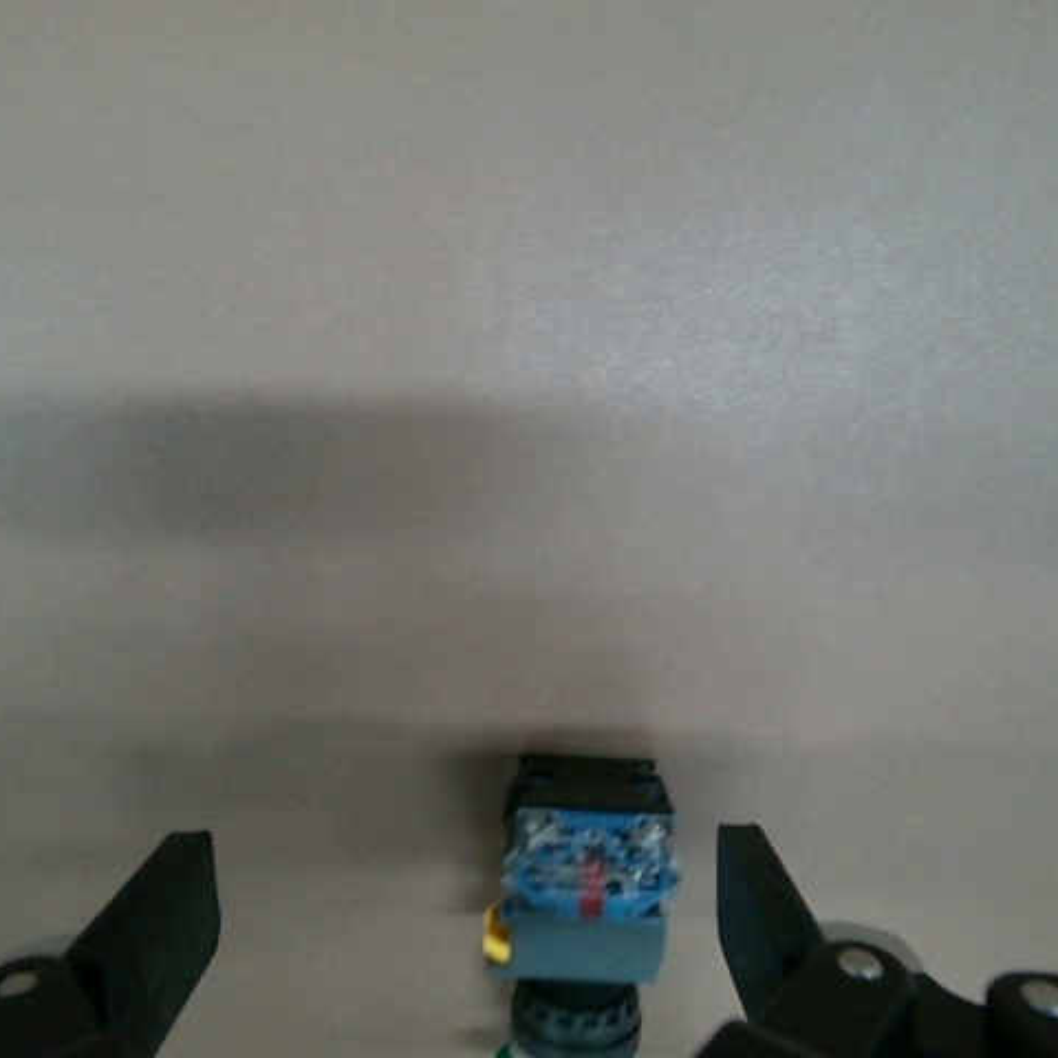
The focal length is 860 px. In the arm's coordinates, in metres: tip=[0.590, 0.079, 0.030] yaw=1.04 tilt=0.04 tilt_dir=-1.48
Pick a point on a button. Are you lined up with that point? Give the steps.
Button: pixel (583, 882)
Where the gripper would land: (479, 769)
Error right in the picture ≈ 0.022 m
Error up in the picture ≈ -0.015 m
Picture right, in the arm's axes = (cos(yaw), sin(yaw)) = (cos(1.04), sin(1.04)) = (0.506, 0.862)
Picture up, in the arm's axes = (-sin(yaw), cos(yaw)) = (-0.862, 0.506)
Move = error right × picture right + error up × picture up = 0.022 × (0.506, 0.862) + (-0.015) × (-0.862, 0.506) = (0.024, 0.011) m
New position = tip + move = (0.590, 0.079) + (0.024, 0.011) = (0.614, 0.090) m
Distance to move = √(0.024² + 0.011²) = 0.026 m
Lined up (within 0.02 m)? 0.026 ≥ 0.02, so no
